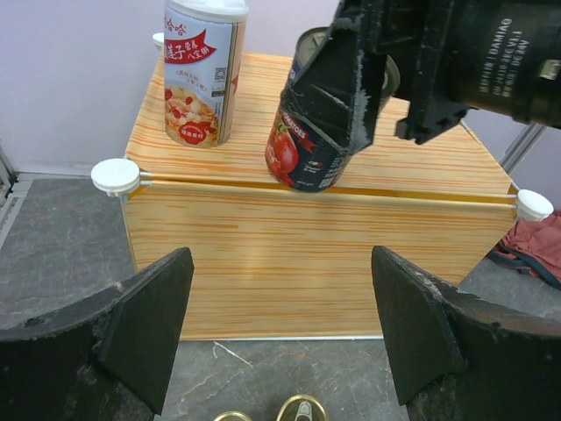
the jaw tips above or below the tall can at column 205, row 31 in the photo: below
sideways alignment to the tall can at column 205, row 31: left 5.7 cm
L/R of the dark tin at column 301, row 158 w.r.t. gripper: right
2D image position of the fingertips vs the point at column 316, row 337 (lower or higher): higher
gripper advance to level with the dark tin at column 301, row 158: 11.5 cm
